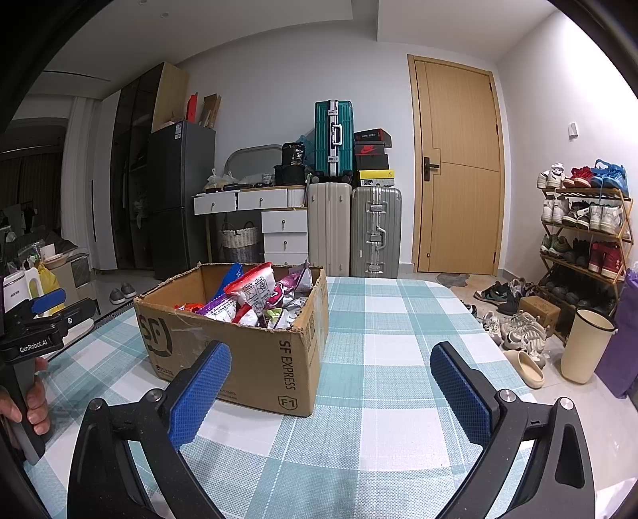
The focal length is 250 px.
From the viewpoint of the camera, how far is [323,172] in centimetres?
164.4

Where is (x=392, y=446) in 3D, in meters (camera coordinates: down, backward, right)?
(0.147, -0.169, 0.054)

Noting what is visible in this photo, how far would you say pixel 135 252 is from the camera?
2035 mm

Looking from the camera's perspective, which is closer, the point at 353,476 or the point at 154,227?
the point at 353,476

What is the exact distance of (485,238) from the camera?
6.755ft

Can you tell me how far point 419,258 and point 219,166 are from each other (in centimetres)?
215.4

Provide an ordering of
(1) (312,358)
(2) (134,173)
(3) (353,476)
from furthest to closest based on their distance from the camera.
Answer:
(2) (134,173), (1) (312,358), (3) (353,476)

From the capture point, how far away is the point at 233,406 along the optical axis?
8.27 inches

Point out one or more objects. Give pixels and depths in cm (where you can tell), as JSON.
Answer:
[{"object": "purple bag", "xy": [622, 343]}, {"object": "snack packets", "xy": [256, 298], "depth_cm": 26.3}, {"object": "cardboard box", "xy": [239, 351], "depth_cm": 18.7}]

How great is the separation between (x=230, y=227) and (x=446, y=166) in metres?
2.075

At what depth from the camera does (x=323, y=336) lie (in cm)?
30.2

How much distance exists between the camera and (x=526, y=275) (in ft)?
5.508

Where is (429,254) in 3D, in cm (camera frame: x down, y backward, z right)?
(-20.3, -217.1, 93.0)

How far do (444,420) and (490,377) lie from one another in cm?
10.0

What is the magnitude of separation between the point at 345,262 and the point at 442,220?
1059 millimetres

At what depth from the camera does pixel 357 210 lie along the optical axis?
1.643m

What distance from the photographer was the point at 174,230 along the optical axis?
1.812 meters

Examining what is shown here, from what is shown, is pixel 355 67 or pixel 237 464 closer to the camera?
pixel 237 464
